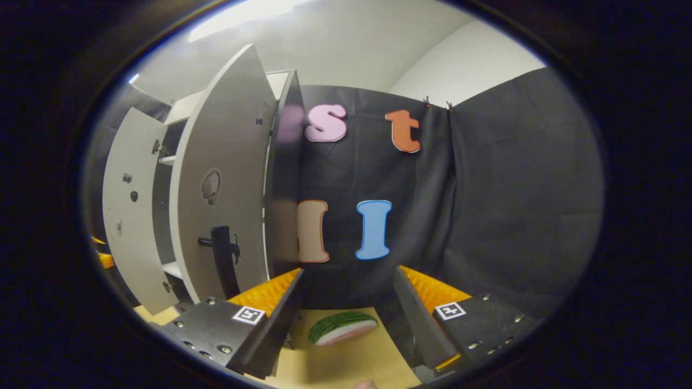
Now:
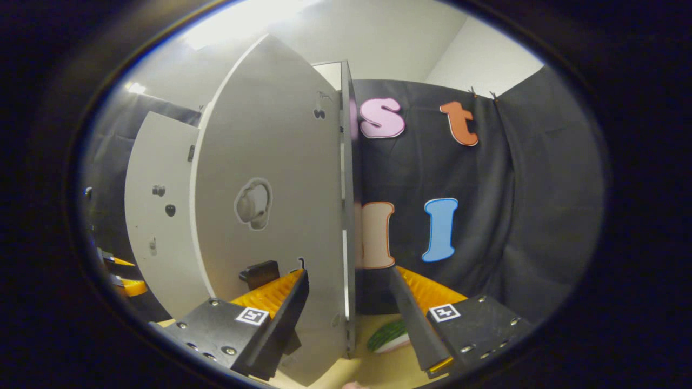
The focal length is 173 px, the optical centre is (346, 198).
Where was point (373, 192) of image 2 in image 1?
[308, 191]
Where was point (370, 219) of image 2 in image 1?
[304, 216]
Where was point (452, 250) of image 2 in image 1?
[386, 250]
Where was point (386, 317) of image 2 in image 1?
[328, 312]
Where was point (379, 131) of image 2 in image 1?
[321, 135]
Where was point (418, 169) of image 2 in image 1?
[353, 172]
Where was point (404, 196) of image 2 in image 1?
[338, 196]
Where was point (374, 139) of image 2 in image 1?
[316, 142]
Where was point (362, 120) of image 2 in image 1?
[308, 124]
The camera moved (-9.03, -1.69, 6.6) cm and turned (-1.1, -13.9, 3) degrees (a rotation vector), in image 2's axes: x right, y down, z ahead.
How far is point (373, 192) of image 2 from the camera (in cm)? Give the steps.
In image 1: (308, 191)
Lens distortion: small
Without the rotation = (308, 191) rotated by (1.1, 13.9, -3) degrees = (350, 189)
Parallax in x = 350 − 373 = -23 px
Pixels from centre = 350 − 346 = 4 px
Depth = (focal length × move right − pixels from centre × move ahead) / parallax = (173 × (-9.03) − 4 × 6.6) / (-23) = (-1562.19 − 26.4) / (-23) = -1588.59 / (-23) = 69.1 cm
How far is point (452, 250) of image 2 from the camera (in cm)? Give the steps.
In image 1: (386, 250)
Lens distortion: too large to triangulate
Depth ≈ 65.0 cm
